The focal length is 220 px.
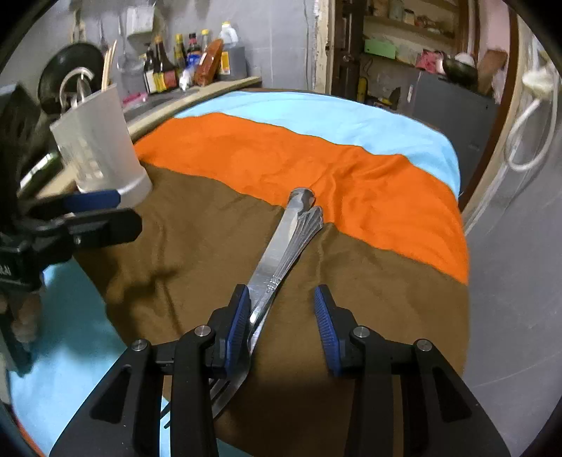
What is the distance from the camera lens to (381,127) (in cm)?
28.0

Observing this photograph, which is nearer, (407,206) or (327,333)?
(327,333)

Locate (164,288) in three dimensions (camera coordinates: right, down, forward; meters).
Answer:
(-0.077, 0.036, 0.128)

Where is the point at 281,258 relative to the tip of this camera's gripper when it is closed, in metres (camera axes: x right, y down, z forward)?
(0.001, -0.021, 0.018)

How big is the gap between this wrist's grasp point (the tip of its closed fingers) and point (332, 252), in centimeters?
4.9

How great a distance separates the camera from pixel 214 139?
0.272 metres

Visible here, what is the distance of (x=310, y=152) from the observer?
24.7cm

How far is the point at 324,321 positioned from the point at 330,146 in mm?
233

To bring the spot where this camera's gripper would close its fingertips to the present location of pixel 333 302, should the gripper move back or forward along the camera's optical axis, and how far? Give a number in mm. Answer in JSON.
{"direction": "back", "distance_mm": 27}

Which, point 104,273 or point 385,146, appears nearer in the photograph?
point 104,273

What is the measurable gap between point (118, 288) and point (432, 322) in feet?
0.741

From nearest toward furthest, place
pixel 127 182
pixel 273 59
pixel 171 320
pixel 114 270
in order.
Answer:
1. pixel 171 320
2. pixel 114 270
3. pixel 127 182
4. pixel 273 59

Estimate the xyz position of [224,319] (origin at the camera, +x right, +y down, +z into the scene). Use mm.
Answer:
(-24, 37, 87)

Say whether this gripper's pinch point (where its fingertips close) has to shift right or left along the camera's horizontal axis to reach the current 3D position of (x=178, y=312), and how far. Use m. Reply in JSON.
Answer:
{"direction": "left", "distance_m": 0.064}

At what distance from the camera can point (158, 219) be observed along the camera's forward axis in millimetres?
174

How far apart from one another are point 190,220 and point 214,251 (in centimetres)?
4.2

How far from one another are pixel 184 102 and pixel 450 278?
0.660 meters

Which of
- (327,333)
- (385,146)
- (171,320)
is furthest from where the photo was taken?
(385,146)

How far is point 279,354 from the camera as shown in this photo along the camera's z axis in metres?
0.106

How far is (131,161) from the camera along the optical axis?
0.182 m

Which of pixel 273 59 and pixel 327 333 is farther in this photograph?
pixel 273 59

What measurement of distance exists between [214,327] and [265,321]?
0.043 meters

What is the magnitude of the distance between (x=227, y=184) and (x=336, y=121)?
0.681 ft

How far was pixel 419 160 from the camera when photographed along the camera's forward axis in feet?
0.777

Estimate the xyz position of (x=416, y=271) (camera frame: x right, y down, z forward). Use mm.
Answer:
(105, 28, 140)

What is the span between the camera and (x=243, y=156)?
0.790 ft

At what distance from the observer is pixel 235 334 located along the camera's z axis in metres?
0.080
